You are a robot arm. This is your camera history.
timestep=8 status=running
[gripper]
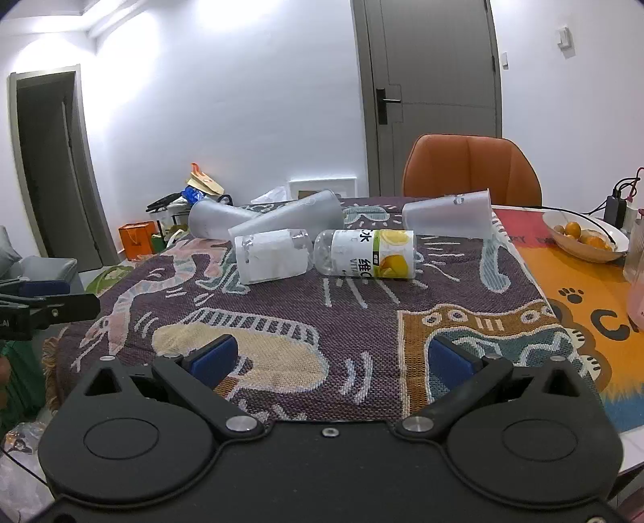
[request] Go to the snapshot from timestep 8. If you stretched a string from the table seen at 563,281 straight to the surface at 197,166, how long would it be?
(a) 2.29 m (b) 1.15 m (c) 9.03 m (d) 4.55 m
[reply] (a)
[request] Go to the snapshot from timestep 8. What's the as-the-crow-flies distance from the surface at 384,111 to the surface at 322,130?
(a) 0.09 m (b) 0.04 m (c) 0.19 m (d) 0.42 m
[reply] (d)
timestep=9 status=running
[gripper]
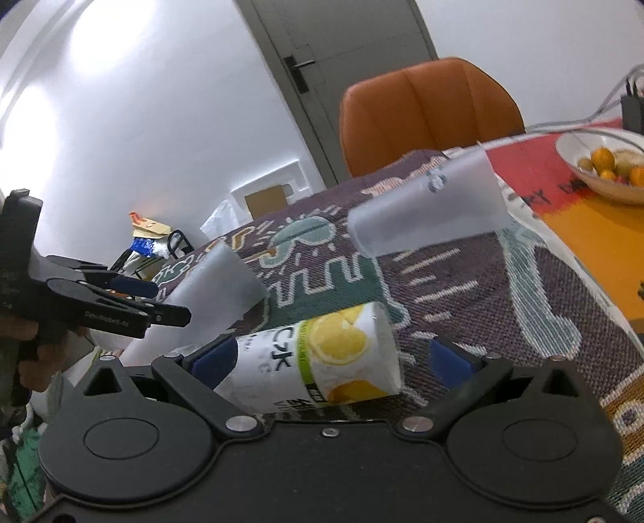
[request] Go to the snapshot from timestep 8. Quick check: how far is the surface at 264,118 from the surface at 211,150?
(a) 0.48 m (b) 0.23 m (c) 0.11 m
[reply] (a)
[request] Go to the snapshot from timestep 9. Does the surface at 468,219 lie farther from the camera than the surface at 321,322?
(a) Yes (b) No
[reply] (a)
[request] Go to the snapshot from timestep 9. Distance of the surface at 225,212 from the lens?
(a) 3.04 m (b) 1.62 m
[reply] (b)
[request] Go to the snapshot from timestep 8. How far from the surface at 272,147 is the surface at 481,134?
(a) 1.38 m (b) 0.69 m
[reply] (a)
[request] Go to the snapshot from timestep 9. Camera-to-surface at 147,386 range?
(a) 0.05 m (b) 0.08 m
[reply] (b)
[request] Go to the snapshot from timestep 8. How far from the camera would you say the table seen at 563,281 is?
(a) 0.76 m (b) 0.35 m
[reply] (b)
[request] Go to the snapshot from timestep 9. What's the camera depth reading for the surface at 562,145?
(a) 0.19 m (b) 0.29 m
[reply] (b)
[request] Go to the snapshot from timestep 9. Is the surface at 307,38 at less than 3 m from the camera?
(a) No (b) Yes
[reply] (b)
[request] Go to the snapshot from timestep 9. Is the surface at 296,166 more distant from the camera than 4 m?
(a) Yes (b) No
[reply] (b)
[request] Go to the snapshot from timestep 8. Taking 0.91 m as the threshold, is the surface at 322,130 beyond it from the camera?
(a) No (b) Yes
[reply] (b)
